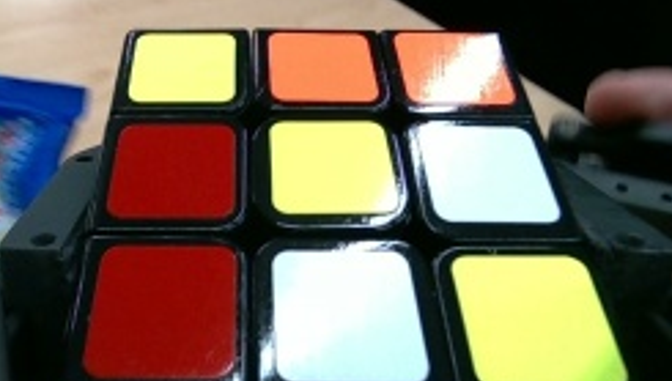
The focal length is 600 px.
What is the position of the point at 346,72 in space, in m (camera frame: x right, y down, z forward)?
(0.001, -0.018, 0.094)

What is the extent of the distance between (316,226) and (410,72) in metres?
0.03

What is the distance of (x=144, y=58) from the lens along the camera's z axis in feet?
0.30

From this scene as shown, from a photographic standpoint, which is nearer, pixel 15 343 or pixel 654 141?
pixel 15 343

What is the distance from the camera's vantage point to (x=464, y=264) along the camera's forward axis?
7.5 cm

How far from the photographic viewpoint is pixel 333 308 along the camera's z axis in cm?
7.0

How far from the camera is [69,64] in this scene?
11.66 inches

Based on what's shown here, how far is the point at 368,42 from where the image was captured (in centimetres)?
9.9

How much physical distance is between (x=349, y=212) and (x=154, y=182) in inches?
1.02

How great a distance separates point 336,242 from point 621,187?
125 millimetres

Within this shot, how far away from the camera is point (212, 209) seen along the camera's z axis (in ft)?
0.25

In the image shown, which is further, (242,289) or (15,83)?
(15,83)

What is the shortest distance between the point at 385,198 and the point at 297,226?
0.49 inches

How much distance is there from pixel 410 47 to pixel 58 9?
11.92 inches

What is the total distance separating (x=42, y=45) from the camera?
299 mm

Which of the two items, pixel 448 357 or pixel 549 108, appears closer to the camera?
pixel 448 357

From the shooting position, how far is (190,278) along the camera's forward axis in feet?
0.23

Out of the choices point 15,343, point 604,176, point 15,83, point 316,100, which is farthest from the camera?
point 15,83

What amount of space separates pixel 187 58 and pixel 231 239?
0.03 meters

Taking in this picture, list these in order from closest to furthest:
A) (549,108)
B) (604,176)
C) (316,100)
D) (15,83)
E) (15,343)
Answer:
(15,343) → (316,100) → (604,176) → (15,83) → (549,108)

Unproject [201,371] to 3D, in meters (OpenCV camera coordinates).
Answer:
(-0.015, 0.020, 0.064)

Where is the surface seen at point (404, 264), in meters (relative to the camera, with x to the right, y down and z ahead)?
(0.008, 0.009, 0.074)

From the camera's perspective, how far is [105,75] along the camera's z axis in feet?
0.99
